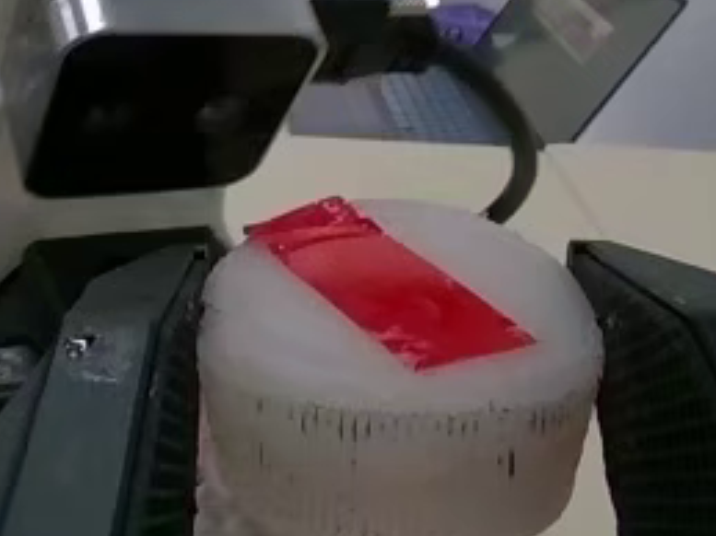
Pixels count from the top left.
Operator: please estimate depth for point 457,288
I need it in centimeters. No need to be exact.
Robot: I'd say 10 centimeters.
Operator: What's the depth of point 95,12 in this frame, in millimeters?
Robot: About 138 millimeters.
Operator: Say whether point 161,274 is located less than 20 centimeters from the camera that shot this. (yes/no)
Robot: Yes.
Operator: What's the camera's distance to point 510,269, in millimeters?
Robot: Estimated at 101 millimeters.
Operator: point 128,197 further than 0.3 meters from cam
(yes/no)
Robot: No.
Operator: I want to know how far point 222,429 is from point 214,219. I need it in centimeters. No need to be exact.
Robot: 10 centimeters or so.
